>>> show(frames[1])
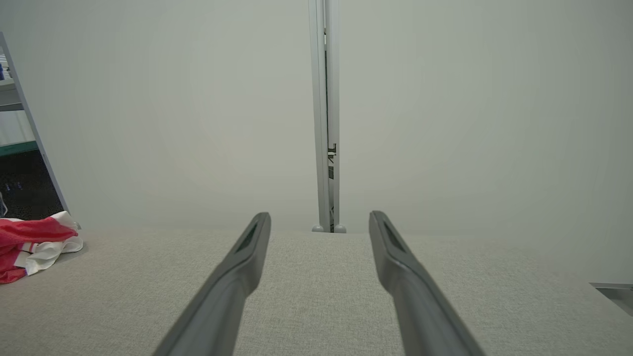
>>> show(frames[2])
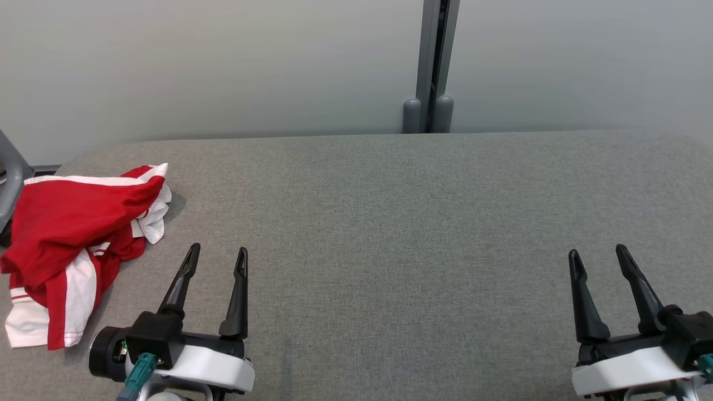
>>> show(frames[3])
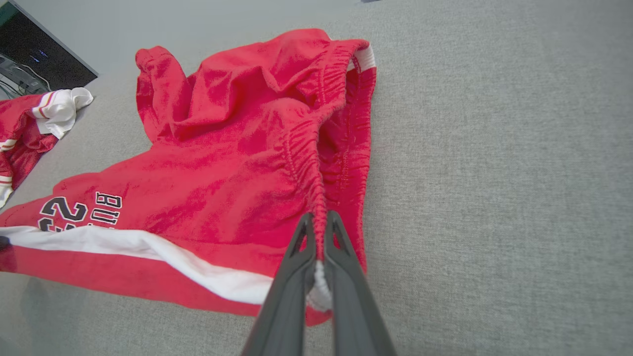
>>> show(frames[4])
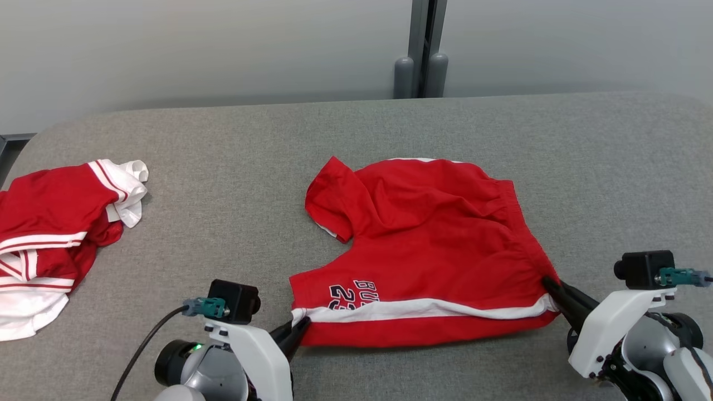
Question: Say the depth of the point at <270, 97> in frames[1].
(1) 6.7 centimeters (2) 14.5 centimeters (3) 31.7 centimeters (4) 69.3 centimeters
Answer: 4

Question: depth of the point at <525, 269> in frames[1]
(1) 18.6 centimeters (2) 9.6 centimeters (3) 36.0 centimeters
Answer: 3

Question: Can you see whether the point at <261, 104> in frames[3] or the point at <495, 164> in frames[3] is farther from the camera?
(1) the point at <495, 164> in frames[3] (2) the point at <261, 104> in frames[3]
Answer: 2

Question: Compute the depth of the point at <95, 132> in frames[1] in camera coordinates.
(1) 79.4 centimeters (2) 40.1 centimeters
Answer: 1

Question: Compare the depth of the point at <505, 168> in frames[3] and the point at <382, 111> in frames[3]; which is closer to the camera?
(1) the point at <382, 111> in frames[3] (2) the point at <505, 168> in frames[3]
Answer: 2

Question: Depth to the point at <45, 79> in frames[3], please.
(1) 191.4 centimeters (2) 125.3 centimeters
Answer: 2

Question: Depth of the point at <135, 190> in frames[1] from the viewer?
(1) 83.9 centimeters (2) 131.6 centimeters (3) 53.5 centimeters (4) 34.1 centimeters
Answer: 1

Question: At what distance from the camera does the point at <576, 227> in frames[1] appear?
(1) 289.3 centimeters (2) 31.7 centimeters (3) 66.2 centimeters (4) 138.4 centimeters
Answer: 3

